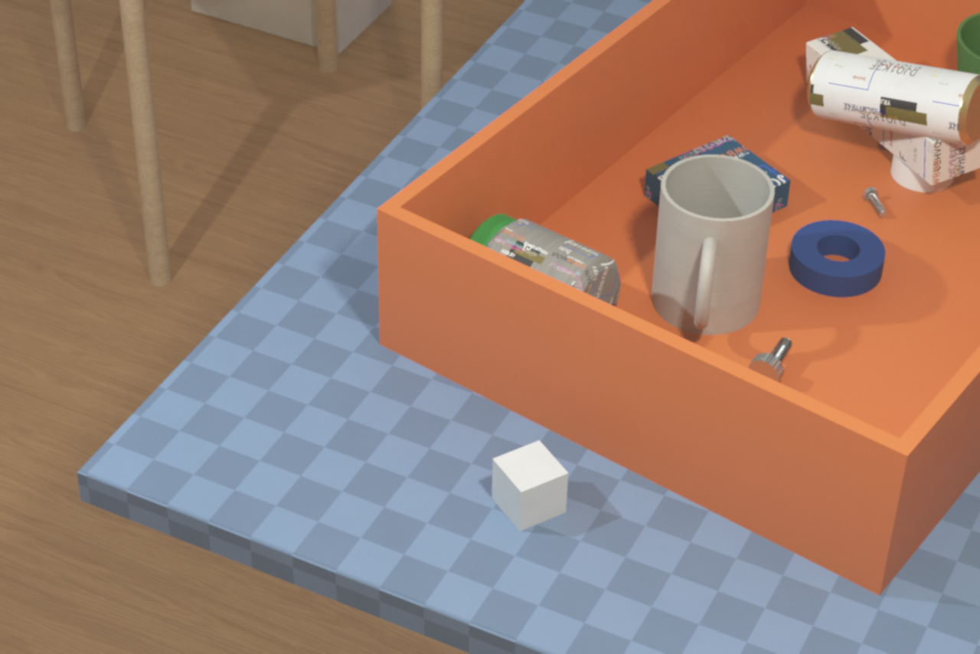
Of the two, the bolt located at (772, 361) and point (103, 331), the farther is point (103, 331).
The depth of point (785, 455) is one hundred thirty centimetres.
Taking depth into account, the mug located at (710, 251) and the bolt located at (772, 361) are nine centimetres apart.
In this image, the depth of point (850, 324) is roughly one hundred fifty-one centimetres.
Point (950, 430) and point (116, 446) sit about fifty-five centimetres from each other.
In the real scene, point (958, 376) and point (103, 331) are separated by one hundred fifty-two centimetres, point to point.
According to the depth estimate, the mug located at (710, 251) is one hundred forty-three centimetres from the camera.
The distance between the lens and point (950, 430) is one hundred thirty centimetres.
